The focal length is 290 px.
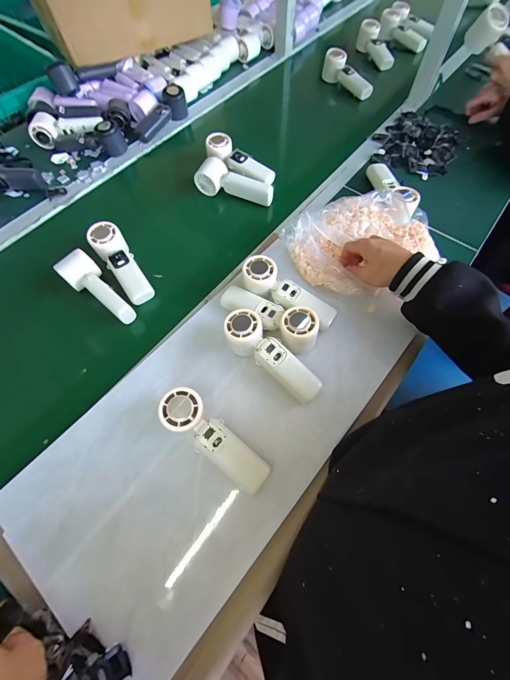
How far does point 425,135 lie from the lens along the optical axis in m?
0.692

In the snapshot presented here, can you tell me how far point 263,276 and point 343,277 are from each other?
133 mm

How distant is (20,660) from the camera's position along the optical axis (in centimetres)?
26.5

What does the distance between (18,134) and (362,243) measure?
874 mm

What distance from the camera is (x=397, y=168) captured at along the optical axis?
25.52 inches

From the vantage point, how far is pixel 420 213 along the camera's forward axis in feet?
1.658

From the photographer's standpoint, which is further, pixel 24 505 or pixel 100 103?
pixel 100 103

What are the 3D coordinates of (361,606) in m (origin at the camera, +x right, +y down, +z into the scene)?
(0.068, 0.171, 0.188)

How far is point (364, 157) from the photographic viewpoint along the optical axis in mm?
676

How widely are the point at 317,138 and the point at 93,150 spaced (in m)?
1.061

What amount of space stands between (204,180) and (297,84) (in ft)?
2.721

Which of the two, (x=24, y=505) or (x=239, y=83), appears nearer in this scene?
(x=24, y=505)

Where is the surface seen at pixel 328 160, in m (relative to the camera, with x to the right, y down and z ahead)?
(0.362, -0.884, 1.437)

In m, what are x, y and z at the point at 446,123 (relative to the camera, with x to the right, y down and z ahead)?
(0.471, -0.532, 0.718)

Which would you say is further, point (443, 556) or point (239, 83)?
point (239, 83)

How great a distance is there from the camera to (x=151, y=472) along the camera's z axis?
15.20 inches

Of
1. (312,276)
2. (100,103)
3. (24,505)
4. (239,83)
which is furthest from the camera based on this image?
(239,83)

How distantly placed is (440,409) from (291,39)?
1.139 meters

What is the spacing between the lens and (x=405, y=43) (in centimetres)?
91.6

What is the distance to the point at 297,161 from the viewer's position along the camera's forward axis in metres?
1.527

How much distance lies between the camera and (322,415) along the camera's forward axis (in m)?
0.422

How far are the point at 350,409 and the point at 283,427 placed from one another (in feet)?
0.333

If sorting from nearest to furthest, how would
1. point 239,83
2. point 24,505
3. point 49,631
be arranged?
1. point 49,631
2. point 24,505
3. point 239,83
